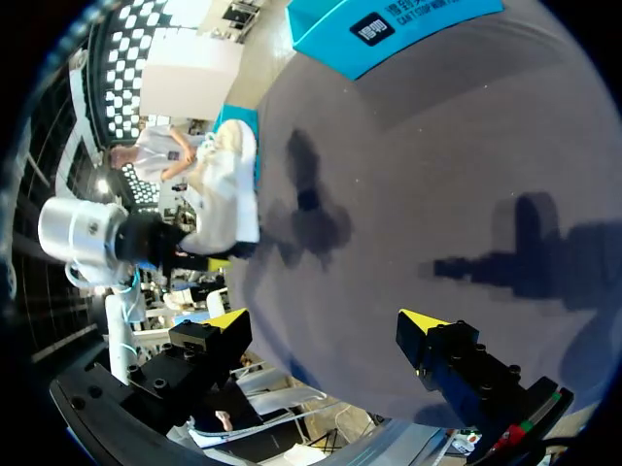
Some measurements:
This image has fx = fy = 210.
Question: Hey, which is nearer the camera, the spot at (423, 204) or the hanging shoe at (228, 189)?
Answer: spot at (423, 204)

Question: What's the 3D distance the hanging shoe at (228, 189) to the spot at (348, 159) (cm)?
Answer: 20.3

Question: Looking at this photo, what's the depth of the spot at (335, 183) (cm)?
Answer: 35.7

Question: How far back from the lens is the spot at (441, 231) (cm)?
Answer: 22.4

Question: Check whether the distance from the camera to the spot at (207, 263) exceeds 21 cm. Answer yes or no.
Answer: Yes

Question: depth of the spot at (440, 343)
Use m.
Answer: 0.061

